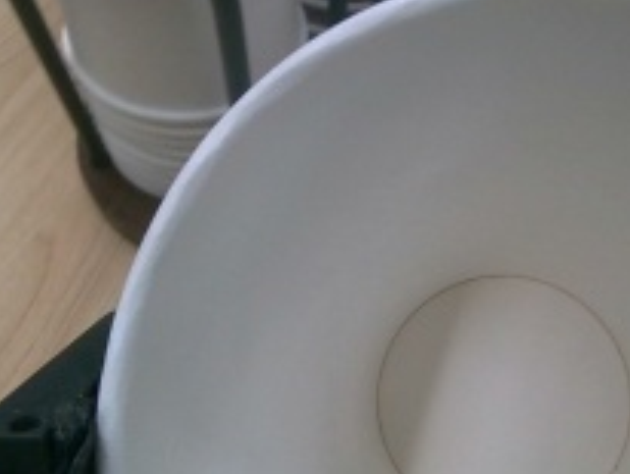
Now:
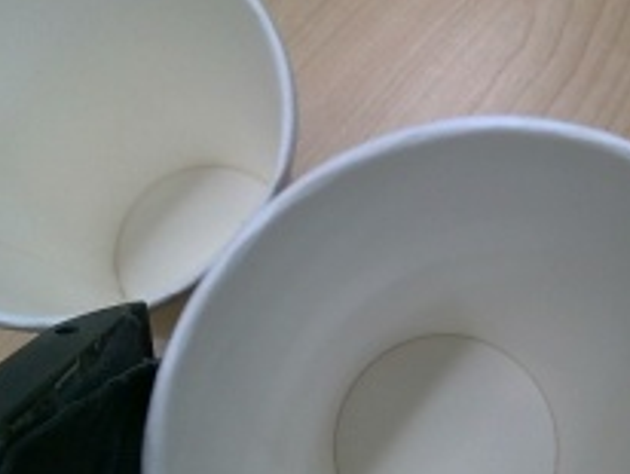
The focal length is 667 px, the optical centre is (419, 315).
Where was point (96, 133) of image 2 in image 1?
out of view
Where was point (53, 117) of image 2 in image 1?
out of view
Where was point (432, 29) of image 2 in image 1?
out of view
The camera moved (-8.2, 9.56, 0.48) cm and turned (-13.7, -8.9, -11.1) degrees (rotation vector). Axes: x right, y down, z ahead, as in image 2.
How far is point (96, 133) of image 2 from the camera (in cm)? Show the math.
In image 1: out of view, so can't triangulate
Depth: about 16.1 cm
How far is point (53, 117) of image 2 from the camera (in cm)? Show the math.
In image 1: out of view, so can't triangulate
Depth: about 14.6 cm
